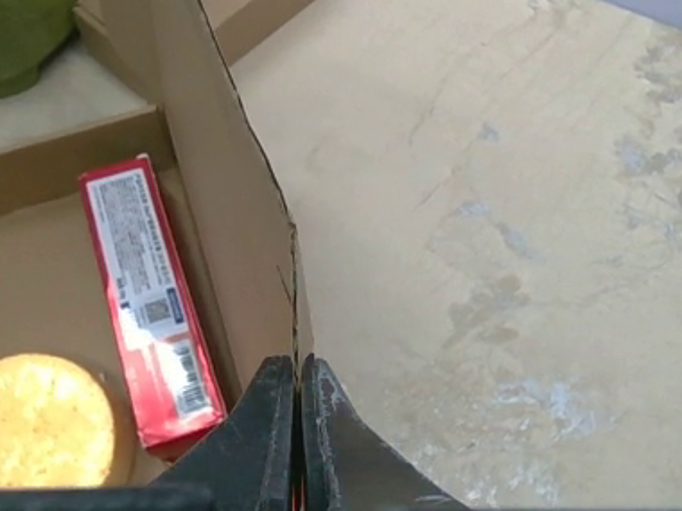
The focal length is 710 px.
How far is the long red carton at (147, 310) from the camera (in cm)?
41.7
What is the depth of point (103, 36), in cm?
50.9
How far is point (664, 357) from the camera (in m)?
0.471
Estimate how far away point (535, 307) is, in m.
0.483
